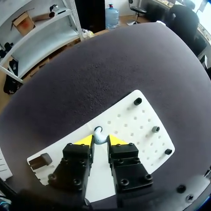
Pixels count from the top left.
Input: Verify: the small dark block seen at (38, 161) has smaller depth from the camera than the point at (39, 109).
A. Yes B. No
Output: A
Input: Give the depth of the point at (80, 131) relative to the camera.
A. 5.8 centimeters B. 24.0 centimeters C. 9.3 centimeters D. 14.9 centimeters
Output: D
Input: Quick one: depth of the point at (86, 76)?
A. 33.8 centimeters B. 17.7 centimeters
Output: B
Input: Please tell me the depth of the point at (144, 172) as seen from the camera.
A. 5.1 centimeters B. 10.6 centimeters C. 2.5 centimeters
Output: A
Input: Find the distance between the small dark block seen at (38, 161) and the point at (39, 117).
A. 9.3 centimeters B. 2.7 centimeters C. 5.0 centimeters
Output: A
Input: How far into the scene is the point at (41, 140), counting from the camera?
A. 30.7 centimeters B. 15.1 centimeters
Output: B
